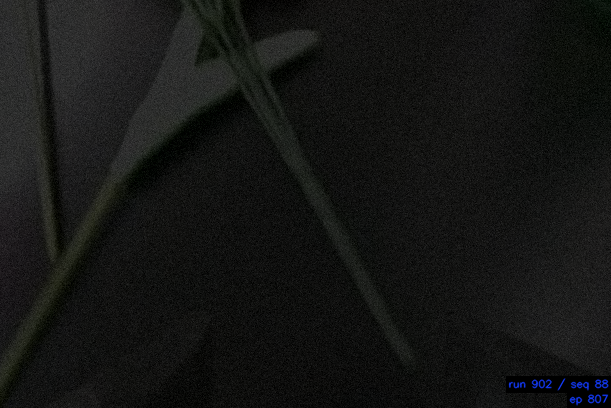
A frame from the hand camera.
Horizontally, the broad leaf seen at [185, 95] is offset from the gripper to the left.
